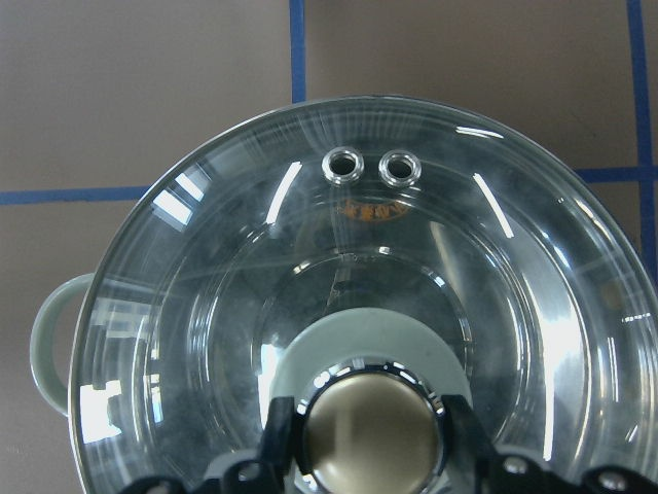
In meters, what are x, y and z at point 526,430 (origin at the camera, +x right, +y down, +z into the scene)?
(0.084, 0.082, 0.208)

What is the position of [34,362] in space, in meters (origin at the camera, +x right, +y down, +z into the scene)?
(-0.137, 0.054, 0.216)

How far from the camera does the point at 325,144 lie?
0.678 feet

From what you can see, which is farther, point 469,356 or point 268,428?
point 469,356

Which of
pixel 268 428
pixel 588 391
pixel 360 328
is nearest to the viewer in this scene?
pixel 268 428

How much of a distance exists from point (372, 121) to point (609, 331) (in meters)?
0.130

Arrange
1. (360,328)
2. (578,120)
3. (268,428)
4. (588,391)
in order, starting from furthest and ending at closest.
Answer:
(578,120) > (588,391) > (360,328) > (268,428)

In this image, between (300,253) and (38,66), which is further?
(38,66)

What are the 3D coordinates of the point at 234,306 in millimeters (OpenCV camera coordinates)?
(-45, 28, 215)

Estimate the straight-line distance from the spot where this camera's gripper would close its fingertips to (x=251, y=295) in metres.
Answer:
0.083

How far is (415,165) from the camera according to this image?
8.17 inches

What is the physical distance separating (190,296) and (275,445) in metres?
0.103

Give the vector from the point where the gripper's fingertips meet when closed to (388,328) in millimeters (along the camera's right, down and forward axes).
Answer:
(8, -30, 7)

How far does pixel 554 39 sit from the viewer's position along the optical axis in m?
0.332

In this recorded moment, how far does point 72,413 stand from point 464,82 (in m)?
0.303

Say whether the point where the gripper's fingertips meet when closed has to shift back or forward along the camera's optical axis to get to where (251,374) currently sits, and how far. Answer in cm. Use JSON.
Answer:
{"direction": "forward", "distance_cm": 5.3}

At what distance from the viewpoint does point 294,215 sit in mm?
215

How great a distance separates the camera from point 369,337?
0.538ft

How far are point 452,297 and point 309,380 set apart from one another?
8.6cm

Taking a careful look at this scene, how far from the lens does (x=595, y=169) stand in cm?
32.8

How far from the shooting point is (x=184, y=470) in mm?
203

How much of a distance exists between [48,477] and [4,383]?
7.4 centimetres

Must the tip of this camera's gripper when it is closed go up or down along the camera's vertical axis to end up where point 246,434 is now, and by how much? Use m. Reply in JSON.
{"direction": "down", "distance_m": 0.024}

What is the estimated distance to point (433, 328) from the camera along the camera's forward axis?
215mm

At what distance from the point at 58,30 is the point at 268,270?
0.911 feet

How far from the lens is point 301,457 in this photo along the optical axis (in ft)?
0.459
